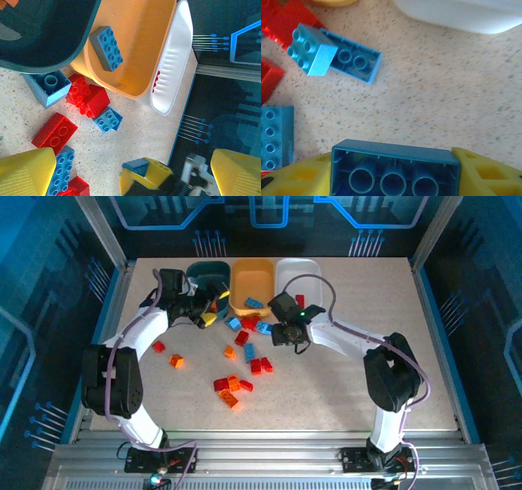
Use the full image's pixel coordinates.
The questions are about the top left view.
offset to the blue brick at (106, 48), gripper frame:
1.6 in to the left / 1.2 in up / 6.8 in forward
